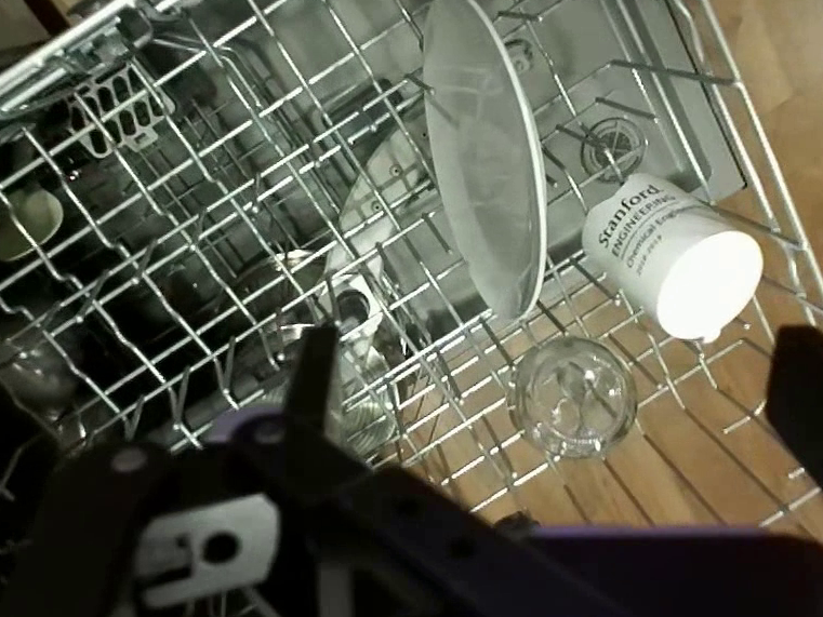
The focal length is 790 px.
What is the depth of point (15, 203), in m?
0.723
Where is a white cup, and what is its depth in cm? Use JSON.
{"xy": [679, 259], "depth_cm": 49.7}
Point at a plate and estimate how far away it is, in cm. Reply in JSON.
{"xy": [481, 128], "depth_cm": 47.1}
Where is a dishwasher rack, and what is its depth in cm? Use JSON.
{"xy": [107, 106], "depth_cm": 71.5}
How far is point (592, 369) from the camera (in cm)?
52.8
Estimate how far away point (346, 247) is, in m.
0.597
